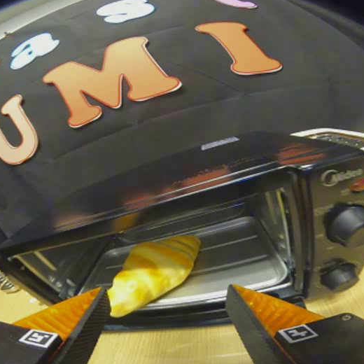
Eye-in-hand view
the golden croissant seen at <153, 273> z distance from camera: 0.186 metres
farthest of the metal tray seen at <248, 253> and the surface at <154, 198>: the metal tray seen at <248, 253>
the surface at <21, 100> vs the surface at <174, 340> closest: the surface at <174, 340>
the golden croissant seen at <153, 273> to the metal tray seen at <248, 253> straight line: 0.099 metres
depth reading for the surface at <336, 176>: 0.110 metres
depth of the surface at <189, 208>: 0.131 metres
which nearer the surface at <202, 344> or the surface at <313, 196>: the surface at <313, 196>
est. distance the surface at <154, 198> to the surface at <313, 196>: 0.097 metres
